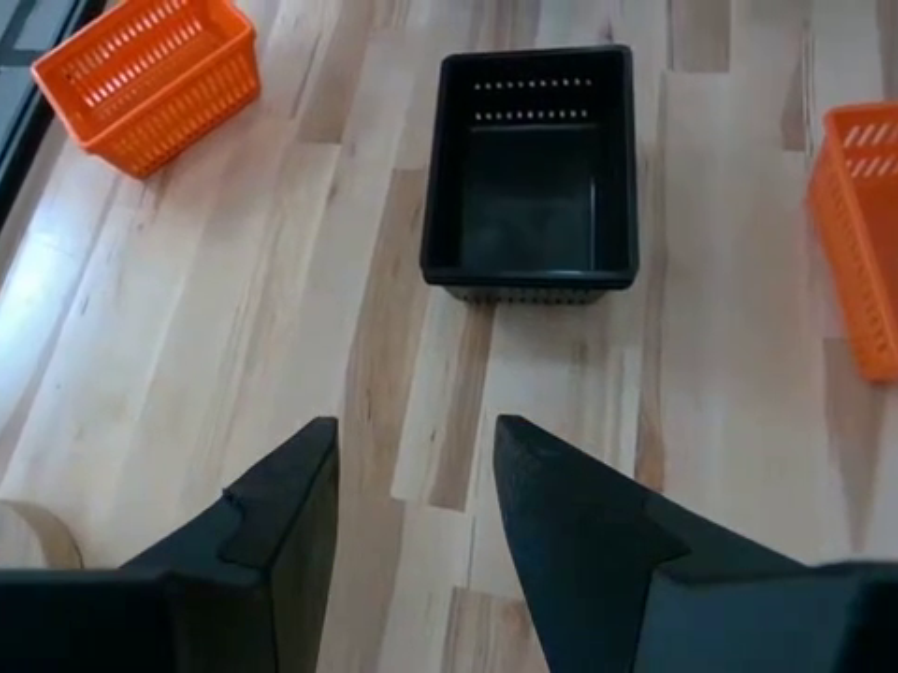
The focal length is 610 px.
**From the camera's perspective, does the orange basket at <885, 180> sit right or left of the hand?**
Right

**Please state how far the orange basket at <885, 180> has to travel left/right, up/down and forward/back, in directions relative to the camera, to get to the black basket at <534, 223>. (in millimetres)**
Left by 202 millimeters, down by 19 millimeters, forward by 39 millimeters

